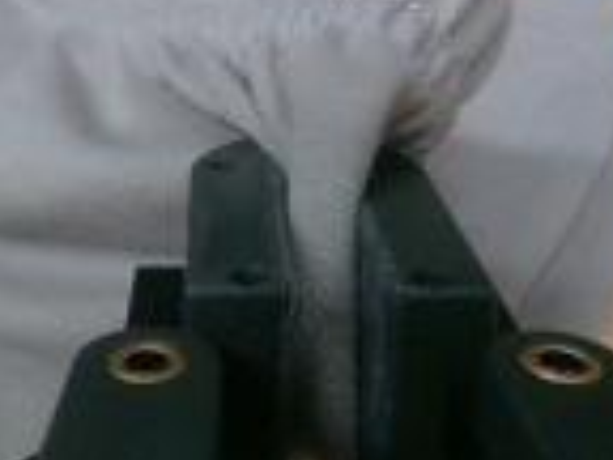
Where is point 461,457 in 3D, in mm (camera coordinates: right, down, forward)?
(12, 19, 79)

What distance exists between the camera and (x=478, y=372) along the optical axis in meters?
0.076

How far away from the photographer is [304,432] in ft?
0.284

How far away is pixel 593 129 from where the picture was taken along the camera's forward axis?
222 mm

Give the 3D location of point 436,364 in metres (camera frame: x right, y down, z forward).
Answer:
(0.010, 0.011, 0.077)

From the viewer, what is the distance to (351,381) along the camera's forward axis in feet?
0.286

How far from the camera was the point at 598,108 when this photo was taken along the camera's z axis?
227 mm

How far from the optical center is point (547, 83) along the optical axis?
0.233 metres

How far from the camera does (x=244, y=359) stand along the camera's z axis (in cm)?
7.7

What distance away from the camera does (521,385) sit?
72 mm

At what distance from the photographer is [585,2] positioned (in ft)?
0.821

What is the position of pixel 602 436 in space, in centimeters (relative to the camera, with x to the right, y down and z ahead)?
(2.0, 1.4, 6.7)
